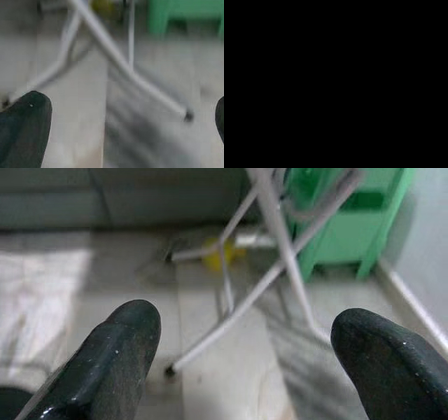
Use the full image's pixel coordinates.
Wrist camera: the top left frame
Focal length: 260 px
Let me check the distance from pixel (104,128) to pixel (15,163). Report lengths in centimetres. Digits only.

76.1

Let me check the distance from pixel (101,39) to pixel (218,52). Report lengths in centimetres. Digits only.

51.4

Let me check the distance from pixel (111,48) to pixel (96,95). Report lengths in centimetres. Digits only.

24.4

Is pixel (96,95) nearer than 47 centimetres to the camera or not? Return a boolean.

false

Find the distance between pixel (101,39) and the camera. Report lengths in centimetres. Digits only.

66.1

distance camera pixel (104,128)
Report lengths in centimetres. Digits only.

81.9

